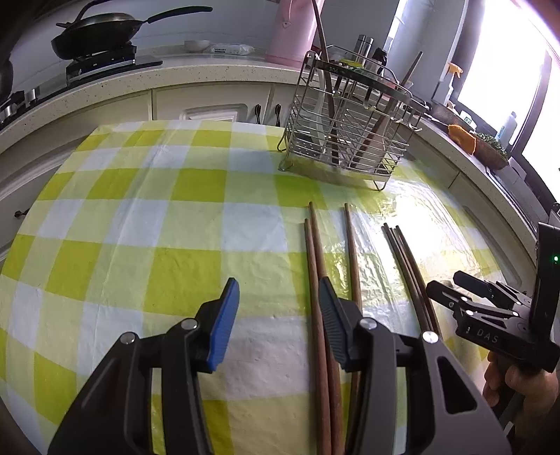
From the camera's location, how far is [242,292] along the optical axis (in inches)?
6.02

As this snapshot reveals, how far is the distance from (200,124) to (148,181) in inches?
6.74

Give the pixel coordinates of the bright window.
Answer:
(507, 70)

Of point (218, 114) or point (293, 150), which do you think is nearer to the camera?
point (293, 150)

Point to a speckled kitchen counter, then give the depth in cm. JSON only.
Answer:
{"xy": [174, 75], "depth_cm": 29.2}

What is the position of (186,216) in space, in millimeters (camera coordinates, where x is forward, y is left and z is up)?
(187, 85, 12)

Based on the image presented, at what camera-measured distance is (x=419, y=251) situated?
23.0cm

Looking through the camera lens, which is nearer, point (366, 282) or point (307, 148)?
point (366, 282)

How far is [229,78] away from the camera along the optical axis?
0.36 m

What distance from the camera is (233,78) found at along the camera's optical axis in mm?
369

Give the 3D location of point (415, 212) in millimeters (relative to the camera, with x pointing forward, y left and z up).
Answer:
(288, -213, 27)

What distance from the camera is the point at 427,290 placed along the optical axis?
0.18 metres

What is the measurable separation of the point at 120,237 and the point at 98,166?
0.486 feet

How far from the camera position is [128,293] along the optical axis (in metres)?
0.13

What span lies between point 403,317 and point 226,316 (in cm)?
16.1

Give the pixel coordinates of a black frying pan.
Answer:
(102, 33)

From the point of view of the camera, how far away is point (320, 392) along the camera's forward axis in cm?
11.2

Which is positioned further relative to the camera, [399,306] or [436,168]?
[436,168]

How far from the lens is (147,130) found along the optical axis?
0.928 feet

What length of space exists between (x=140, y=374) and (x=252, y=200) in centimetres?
18.7
